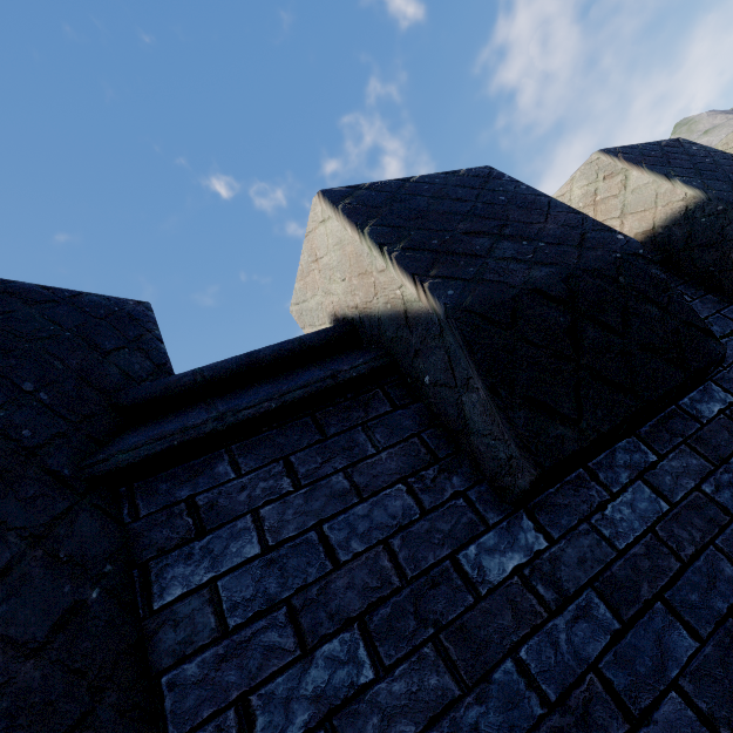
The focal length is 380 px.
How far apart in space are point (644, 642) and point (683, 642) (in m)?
0.13

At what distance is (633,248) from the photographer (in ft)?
6.34

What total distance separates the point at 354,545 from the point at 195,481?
643 mm

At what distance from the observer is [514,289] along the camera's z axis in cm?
157

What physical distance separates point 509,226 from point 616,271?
1.80 ft

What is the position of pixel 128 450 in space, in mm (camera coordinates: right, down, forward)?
(-876, 309, 1379)

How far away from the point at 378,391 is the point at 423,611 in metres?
0.90

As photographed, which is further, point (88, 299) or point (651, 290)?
point (88, 299)

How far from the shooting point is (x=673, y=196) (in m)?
2.76

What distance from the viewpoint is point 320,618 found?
116 centimetres

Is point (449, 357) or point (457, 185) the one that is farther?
point (457, 185)

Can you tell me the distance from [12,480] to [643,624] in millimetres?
2044

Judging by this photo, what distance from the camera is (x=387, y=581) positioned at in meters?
1.25

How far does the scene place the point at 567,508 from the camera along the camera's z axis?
148cm

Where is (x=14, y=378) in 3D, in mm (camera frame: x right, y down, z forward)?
(-1318, 43, 1400)

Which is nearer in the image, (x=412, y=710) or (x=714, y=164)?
(x=412, y=710)

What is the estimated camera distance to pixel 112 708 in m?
0.93

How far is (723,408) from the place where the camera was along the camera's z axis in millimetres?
1925

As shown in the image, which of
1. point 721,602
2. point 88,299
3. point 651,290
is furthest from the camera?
point 88,299

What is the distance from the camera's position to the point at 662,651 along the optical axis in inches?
46.6

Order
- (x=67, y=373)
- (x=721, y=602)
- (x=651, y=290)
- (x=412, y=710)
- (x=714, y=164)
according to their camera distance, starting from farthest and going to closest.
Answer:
(x=714, y=164), (x=651, y=290), (x=67, y=373), (x=721, y=602), (x=412, y=710)

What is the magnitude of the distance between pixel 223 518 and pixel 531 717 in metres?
1.10

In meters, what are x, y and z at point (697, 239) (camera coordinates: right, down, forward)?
(2.39, -0.92, 2.72)
